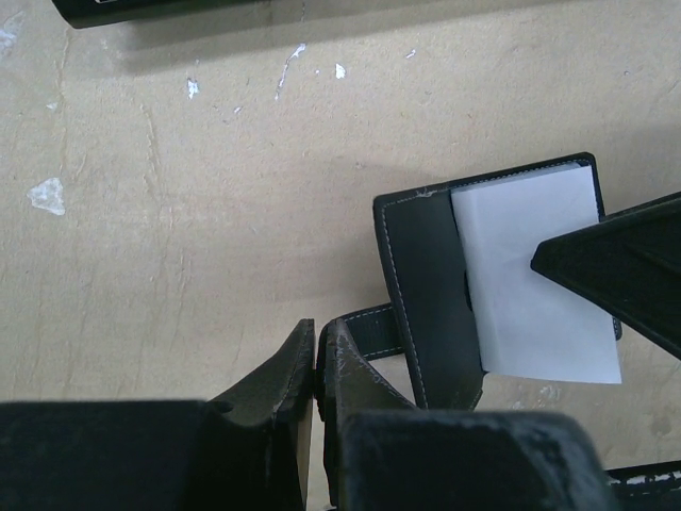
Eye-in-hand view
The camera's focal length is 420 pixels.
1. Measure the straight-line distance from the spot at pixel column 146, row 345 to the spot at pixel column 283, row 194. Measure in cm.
Roughly 10.2 cm.
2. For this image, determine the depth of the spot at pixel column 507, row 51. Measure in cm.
Roughly 21.0 cm.
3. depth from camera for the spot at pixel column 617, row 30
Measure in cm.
Roughly 21.5 cm.
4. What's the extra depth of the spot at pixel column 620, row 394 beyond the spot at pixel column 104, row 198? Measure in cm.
Roughly 4.1 cm.
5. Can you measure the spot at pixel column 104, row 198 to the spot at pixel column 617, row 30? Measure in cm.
Roughly 27.4 cm.
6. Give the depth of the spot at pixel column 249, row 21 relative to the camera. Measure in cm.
Roughly 19.6 cm.
